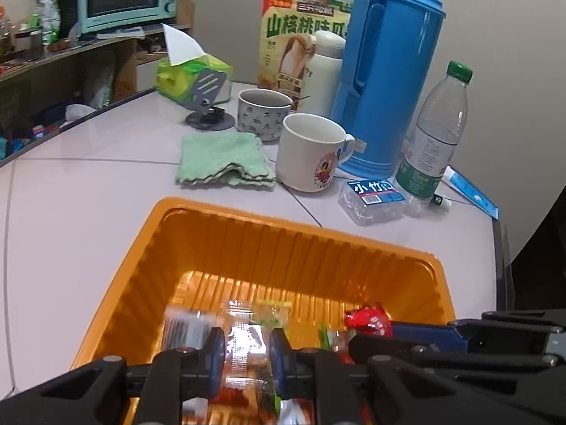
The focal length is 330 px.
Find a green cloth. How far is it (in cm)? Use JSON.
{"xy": [222, 158], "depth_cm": 42.7}
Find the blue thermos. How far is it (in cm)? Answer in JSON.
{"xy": [388, 70], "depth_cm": 37.5}
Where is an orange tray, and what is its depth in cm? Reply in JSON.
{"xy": [352, 250], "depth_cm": 29.0}
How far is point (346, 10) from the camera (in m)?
0.47
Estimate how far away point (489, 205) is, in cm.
51.0
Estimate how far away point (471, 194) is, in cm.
51.5
